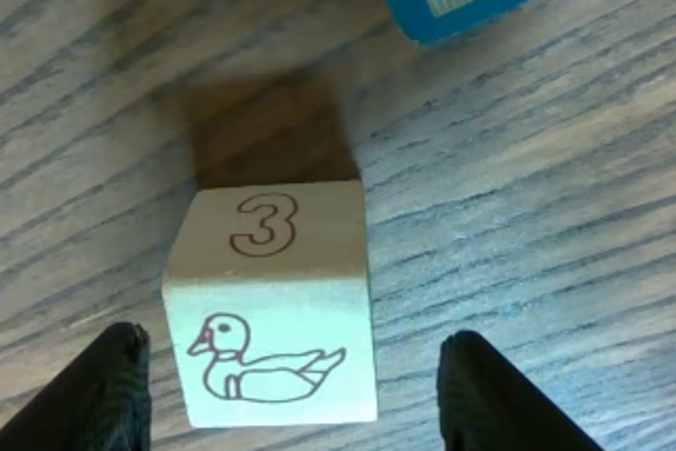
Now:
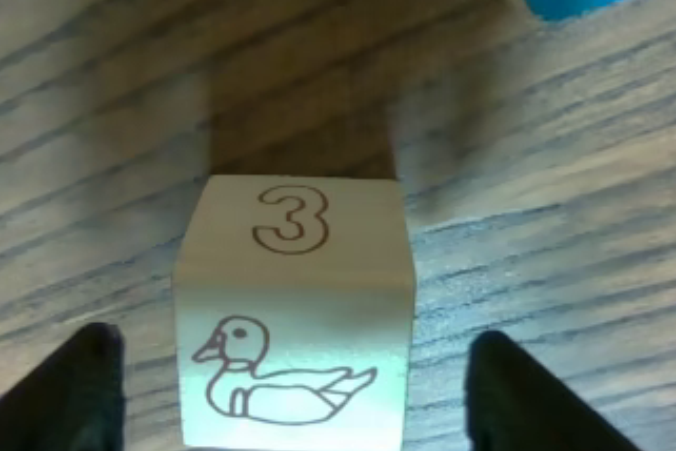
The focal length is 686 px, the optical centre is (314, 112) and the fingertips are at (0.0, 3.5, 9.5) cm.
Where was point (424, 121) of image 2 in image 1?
[365, 124]
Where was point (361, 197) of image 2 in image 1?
[326, 199]
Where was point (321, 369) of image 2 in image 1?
[298, 353]
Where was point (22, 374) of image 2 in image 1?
[46, 374]
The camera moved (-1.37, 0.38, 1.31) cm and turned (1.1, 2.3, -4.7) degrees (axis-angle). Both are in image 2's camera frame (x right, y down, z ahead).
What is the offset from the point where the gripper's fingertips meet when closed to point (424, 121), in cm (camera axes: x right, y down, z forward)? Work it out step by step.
In image 1: (365, 124)
Lens distortion: small
Corrected for the turn = (365, 124) rotated by (-1.1, -2.3, 4.7) degrees = (336, 140)
Disparity in x = 336 − 424 = -88 px
Pixels from centre = 336 − 314 = 22 px
Depth = (focal length × move right − pixels from centre × move ahead) / disparity = (686 × (-1.37) − 22 × 1.31) / (-88) = (-939.82 − 28.82) / (-88) = -968.64 / (-88) = 11.0 cm
Right of the camera = (x − centre x) × depth / focal length = (424 − 314) × 11.0 / 686 = 1.8 cm
Down from the camera = (y − centre y) × depth / focal length = (121 − 112) × 11.0 / 686 = 0.1 cm
Offset = (right, down, depth) − fingertips = (1.8, 0.1, 11.0) − (0.0, 3.5, 9.5) = (1.8, -3.4, 1.5) cm
Would the fingertips close on that exact spot? no
